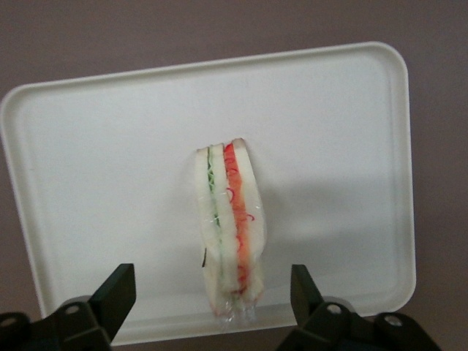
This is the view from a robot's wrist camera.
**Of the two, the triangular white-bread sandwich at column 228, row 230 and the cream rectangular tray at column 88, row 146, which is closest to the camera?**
I'd say the triangular white-bread sandwich.

